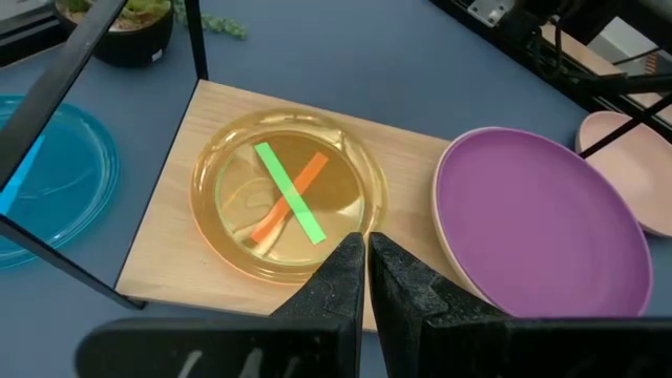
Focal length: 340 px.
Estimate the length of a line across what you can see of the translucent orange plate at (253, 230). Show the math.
True span ≈ 15.6 cm
Opposite edges: (210, 245), (353, 136)
Span in pixels = √((353 − 210)² + (245 − 136)²) = 180 px
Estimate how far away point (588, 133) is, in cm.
47.6
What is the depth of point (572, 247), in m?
0.311
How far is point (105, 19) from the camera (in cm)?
14.8
